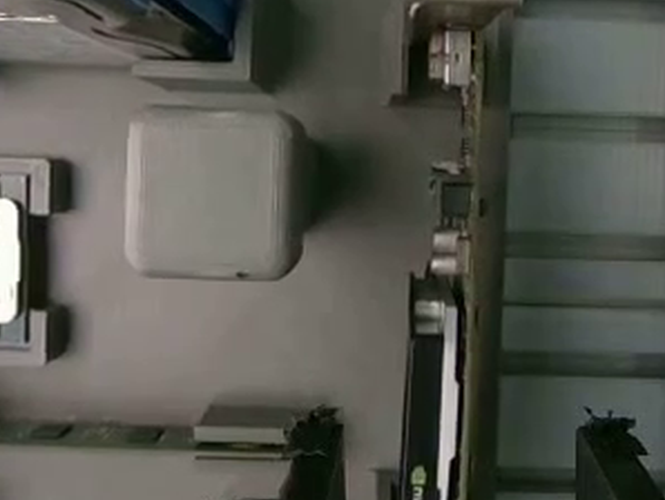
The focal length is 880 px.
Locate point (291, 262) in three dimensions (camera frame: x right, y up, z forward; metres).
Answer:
(-0.007, -0.002, 0.153)

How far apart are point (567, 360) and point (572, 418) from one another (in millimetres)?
20

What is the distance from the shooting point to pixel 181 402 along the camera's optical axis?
297 millimetres

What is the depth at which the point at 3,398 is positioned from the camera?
0.984 feet

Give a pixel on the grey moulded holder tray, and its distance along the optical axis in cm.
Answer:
(353, 164), 28.7 cm

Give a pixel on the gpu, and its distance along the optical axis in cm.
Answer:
[434, 389], 21.7 cm

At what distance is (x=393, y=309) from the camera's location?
0.291 meters

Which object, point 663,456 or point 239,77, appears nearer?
point 239,77

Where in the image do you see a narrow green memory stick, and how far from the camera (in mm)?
[85,431], 289 mm

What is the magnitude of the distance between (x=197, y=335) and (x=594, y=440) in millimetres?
179

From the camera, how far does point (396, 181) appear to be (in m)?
0.286

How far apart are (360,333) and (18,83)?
0.450 feet

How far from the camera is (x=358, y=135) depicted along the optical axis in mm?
286

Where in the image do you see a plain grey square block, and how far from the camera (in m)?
(217,193), 0.148 m

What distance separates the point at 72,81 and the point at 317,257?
9.8cm

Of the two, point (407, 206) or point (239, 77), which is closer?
point (239, 77)

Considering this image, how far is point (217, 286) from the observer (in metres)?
0.293

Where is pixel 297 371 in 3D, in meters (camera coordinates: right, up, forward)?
(-0.011, -0.040, 0.295)

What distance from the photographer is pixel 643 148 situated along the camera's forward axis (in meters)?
0.283

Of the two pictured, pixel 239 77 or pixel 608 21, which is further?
pixel 608 21

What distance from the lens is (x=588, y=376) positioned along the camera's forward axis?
29.2 centimetres
